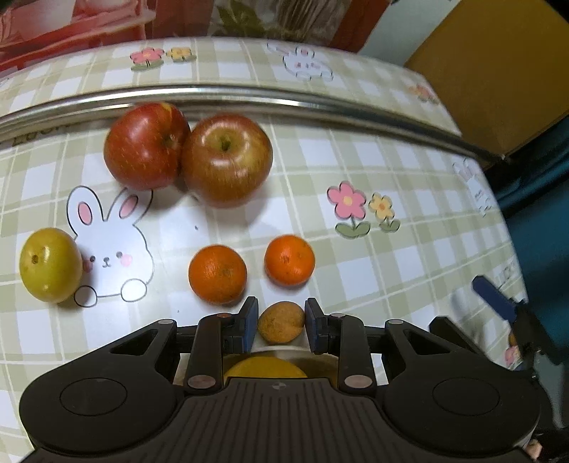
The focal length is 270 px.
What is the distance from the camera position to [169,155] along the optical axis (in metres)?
0.148

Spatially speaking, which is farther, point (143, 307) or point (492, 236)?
point (492, 236)

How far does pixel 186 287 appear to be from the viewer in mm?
165

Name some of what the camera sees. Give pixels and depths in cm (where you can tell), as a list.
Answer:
- pale bowl (280, 349)
- metal rod (320, 106): 23.0 cm
- small brownish-orange fruit (280, 322): 14.1 cm
- bench (373, 171): 25.6 cm

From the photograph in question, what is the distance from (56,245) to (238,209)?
0.132 metres

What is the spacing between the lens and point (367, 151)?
0.862 ft

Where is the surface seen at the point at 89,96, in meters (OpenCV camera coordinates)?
(-0.160, -0.119, 0.154)

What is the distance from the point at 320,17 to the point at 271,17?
0.358 ft

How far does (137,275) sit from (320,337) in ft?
0.413

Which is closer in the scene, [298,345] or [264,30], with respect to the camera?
[298,345]

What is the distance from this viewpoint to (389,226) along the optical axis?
239 mm

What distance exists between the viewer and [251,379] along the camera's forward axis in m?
0.061

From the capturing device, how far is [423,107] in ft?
1.174

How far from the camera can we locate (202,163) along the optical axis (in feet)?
0.480

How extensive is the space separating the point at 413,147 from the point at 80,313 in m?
0.388

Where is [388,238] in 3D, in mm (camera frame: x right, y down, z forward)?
(102, 0, 234)

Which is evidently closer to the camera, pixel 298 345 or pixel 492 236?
pixel 298 345

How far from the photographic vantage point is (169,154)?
0.484 ft
